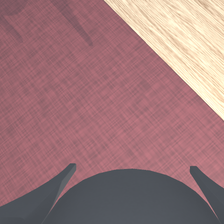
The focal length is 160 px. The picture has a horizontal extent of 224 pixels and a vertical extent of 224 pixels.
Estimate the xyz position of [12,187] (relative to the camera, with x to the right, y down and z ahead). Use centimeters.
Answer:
(-15.7, 12.0, 27.9)

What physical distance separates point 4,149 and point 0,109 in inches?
2.71

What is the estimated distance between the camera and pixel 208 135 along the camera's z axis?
23.6 centimetres

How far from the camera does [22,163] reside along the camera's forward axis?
283 millimetres

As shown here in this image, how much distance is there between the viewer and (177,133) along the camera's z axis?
0.805 feet

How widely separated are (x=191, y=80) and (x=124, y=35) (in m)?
0.723

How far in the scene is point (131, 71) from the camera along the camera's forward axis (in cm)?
27.5

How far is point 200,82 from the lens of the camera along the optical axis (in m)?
0.865

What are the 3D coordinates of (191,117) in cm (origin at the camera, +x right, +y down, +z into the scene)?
(12.4, 0.8, 24.5)

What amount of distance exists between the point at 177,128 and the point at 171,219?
0.741ft

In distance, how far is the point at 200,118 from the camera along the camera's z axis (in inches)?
9.56

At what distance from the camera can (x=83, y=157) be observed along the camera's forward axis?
266mm

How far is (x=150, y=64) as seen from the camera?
27.1 centimetres

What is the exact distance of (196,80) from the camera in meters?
0.871

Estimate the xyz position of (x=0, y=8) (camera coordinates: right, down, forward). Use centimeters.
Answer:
(-21.9, -20.5, 34.6)

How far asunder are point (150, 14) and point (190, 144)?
99.4 cm

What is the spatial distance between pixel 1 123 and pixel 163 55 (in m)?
0.865
